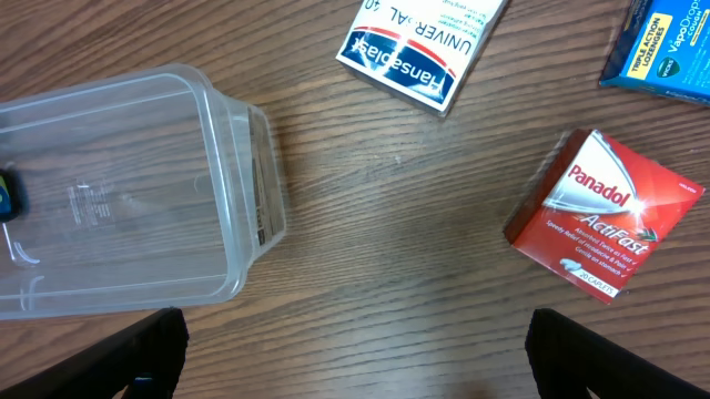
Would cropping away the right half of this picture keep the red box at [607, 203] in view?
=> no
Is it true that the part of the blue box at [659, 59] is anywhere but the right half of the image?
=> no
